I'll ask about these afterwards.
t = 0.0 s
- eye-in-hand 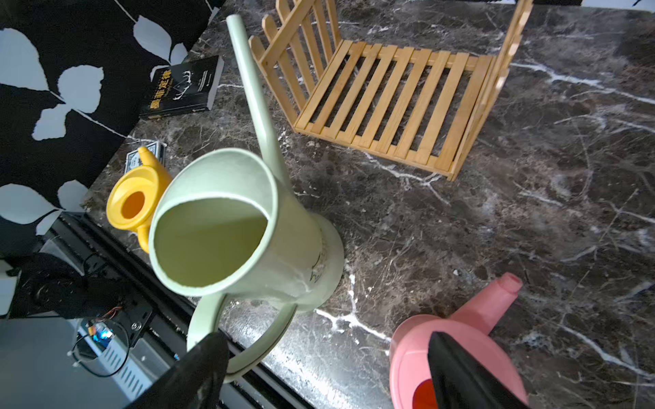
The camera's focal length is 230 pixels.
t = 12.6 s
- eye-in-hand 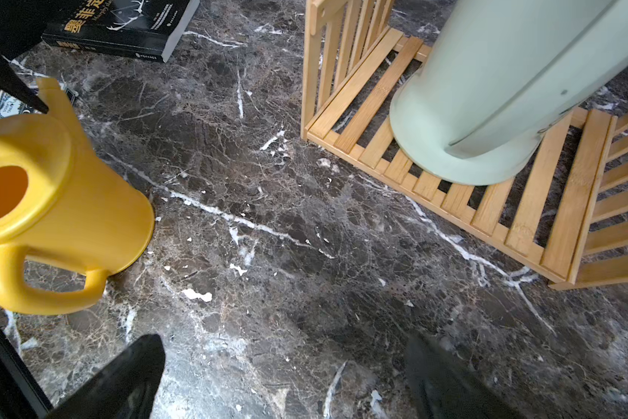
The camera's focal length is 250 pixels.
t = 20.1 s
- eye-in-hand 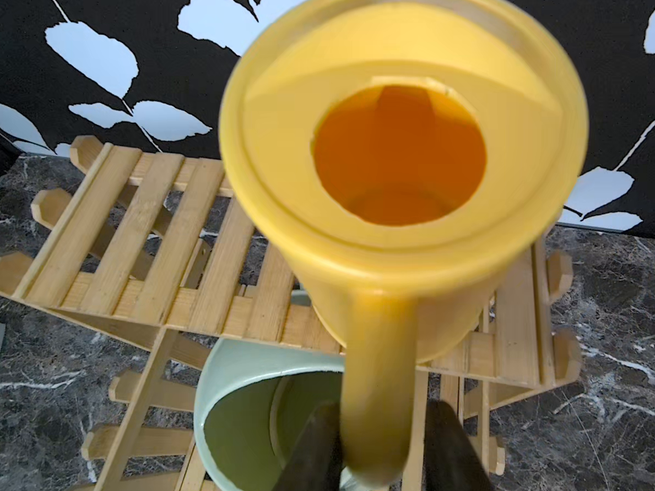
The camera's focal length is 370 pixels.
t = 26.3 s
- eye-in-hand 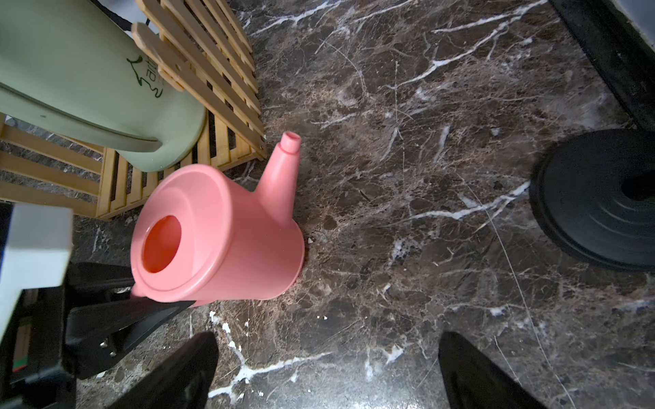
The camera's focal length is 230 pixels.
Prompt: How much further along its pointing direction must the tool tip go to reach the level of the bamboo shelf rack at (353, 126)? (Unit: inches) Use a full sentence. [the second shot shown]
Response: Moving straight along its axis, the tool tip reaches the level of the bamboo shelf rack at (353, 126) after 9.2 in.

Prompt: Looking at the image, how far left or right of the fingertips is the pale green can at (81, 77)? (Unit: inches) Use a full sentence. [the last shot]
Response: The TCP must translate sideways to align with the pale green can at (81, 77), by 9.0 in to the left.

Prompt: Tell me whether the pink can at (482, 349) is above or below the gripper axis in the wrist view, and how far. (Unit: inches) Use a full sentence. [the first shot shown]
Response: According to the wrist camera, the pink can at (482, 349) sits relative to the claw's center line at 3.2 in down.

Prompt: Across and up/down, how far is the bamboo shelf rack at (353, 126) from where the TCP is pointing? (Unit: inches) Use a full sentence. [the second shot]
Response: For a straight-on approach to the bamboo shelf rack at (353, 126), shift the end effector 3.2 in to the right and 1.2 in up.

